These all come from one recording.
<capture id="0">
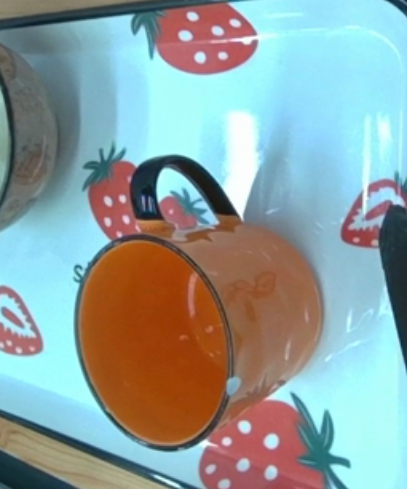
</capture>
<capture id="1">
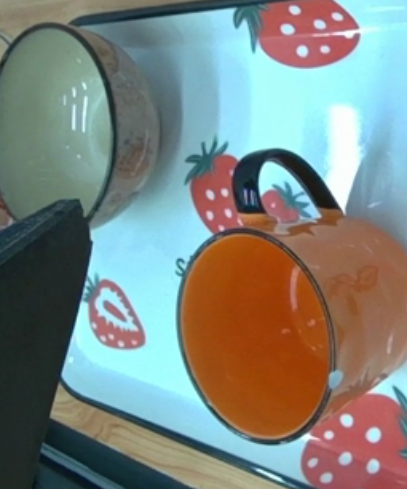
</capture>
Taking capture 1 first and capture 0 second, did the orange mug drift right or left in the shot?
left
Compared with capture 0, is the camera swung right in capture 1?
no
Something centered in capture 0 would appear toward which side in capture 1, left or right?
right
